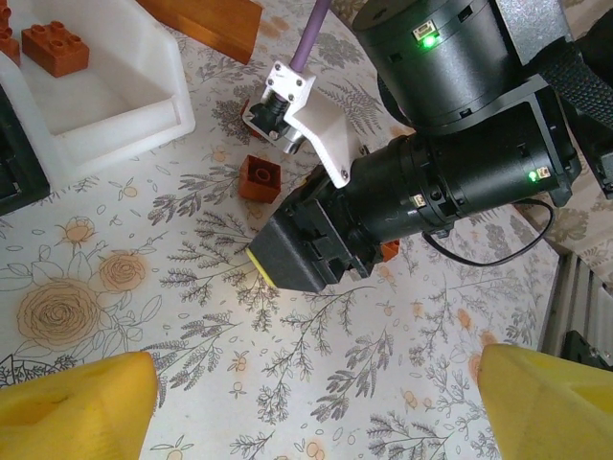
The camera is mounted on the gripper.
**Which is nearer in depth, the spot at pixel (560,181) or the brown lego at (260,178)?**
spot at pixel (560,181)

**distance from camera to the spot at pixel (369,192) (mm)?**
213

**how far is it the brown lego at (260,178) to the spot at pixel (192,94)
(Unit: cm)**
12.3

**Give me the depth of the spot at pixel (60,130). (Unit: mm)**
268

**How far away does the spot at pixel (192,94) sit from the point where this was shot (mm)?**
364

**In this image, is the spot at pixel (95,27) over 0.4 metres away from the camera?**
Nope.

